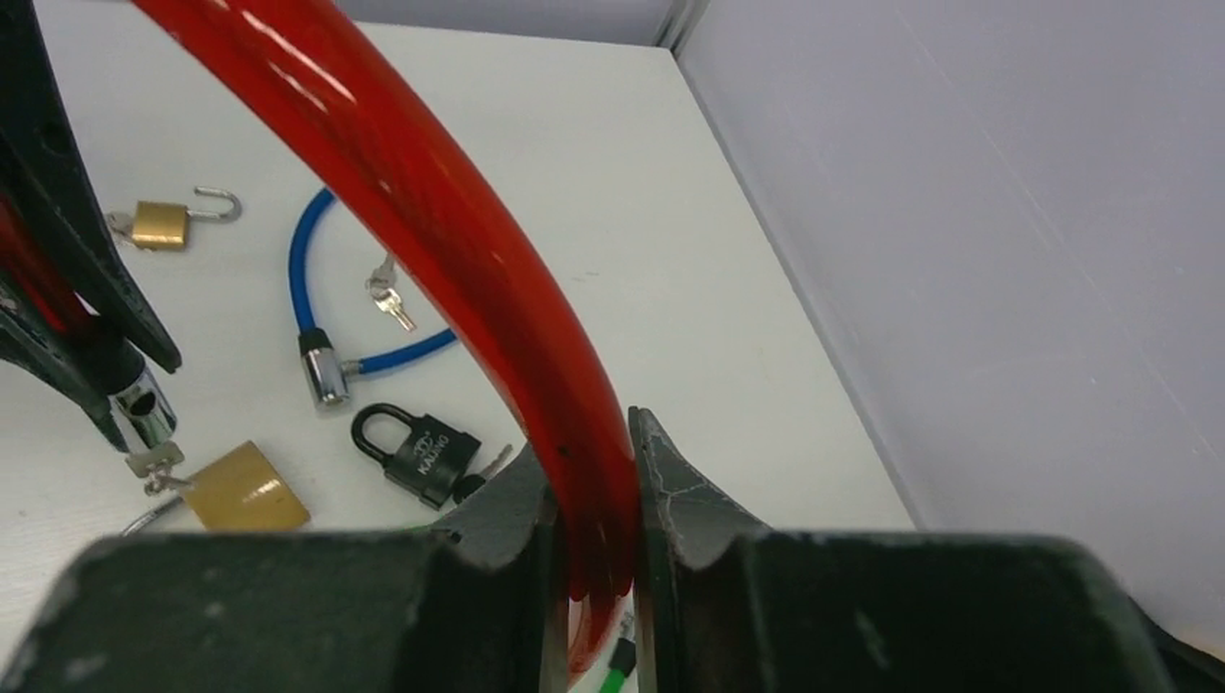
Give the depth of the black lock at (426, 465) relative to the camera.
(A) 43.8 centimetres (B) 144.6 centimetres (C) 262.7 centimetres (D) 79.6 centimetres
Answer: A
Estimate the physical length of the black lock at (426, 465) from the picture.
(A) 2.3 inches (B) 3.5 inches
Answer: B
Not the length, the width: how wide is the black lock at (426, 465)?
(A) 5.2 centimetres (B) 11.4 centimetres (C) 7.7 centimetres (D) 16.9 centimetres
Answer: A
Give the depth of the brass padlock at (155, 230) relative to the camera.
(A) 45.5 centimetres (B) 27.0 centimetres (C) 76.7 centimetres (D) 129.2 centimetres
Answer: A
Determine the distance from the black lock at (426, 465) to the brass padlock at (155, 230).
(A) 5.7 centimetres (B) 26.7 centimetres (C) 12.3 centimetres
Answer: B
